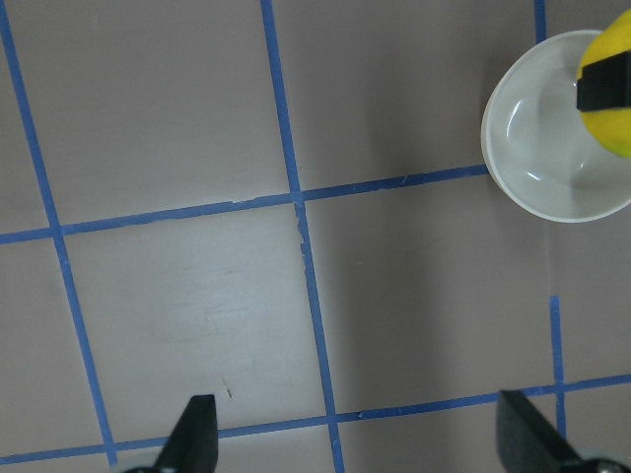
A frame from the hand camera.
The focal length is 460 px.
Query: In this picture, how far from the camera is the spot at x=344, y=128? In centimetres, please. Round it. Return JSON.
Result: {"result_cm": 43}
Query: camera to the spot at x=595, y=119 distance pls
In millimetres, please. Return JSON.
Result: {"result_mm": 295}
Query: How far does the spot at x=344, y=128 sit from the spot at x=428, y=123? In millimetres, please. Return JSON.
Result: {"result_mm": 79}
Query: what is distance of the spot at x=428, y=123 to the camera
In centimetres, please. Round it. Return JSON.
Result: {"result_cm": 43}
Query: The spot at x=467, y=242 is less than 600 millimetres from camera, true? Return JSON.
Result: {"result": true}
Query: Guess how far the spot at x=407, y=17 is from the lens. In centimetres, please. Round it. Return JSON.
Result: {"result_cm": 41}
